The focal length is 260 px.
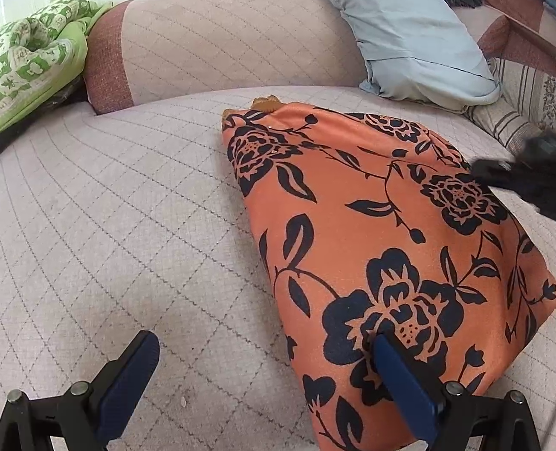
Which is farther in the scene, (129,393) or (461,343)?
(461,343)

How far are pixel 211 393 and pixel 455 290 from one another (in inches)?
5.61

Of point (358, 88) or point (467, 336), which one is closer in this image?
point (467, 336)

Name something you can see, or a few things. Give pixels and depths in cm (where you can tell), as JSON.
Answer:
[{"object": "pale blue pillow", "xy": [413, 38]}, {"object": "bed", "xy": [93, 244], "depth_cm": 16.9}, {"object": "orange floral garment", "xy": [371, 244], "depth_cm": 12.7}]

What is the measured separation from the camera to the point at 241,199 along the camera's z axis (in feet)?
0.67

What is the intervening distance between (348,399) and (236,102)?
34.3cm

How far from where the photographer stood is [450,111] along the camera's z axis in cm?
40.1

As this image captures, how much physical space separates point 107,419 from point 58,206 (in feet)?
0.78

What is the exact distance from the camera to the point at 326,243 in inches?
4.93

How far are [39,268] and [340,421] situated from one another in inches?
9.50

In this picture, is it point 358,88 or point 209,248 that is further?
point 358,88

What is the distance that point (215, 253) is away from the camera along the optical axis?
0.17 meters

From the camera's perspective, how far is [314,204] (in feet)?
0.46

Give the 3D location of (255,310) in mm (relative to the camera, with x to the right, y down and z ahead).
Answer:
(-13, 50, 148)

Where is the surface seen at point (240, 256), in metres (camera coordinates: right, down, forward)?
(-0.025, 0.020, 0.171)

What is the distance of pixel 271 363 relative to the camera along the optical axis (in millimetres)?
129

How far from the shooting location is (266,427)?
10.6 cm

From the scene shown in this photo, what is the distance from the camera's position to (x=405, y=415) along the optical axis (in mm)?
65
